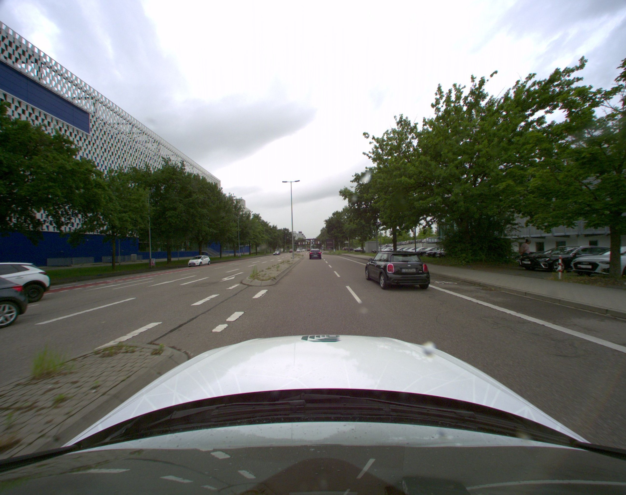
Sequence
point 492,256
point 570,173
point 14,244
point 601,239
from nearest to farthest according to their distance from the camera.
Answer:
1. point 570,173
2. point 492,256
3. point 601,239
4. point 14,244

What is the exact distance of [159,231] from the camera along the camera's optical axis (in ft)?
126

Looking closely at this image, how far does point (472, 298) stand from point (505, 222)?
12.4 metres

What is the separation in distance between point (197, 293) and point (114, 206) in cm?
2189

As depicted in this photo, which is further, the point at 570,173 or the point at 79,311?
the point at 570,173

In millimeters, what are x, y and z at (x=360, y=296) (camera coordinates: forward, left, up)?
(7395, -1355, -1585)

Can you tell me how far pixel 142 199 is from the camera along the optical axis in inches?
1022

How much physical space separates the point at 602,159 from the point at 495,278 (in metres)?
5.05

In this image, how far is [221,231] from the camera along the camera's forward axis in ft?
151

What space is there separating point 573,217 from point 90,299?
60.1 ft

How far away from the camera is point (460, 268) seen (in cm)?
1432

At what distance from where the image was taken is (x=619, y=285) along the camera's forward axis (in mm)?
7629

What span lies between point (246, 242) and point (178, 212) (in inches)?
1464

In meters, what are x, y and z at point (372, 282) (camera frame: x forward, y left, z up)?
(10.41, -2.45, -1.59)

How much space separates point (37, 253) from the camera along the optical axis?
101 ft

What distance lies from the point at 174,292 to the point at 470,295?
1067 cm

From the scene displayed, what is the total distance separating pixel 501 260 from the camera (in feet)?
52.4

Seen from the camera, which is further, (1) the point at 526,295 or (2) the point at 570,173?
(2) the point at 570,173

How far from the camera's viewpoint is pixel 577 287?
745 cm

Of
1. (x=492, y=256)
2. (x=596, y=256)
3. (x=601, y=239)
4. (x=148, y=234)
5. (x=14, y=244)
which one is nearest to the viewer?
(x=596, y=256)

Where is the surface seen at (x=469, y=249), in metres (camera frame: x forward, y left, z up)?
(17.05, -11.09, -0.22)

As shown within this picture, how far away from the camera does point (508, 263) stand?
52.8ft

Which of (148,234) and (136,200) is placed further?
(148,234)
